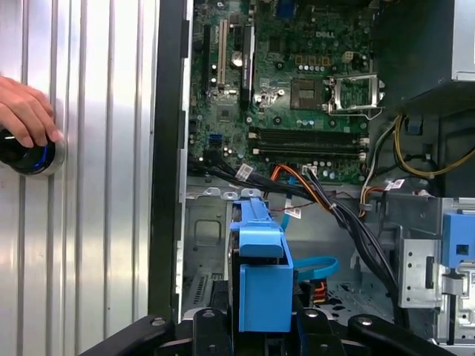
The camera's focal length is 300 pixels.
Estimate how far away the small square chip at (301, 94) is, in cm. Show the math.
True size ≈ 4.2 cm
Opposite edges: (290, 94), (321, 94)
Size in pixels = 321 - 290 = 31 px
Depth = focal length * true size / size in pixels = 300 * 4.2 / 31 = 40.6 cm
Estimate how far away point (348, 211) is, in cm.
34.2
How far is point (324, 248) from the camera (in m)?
0.417
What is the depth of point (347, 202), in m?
0.407
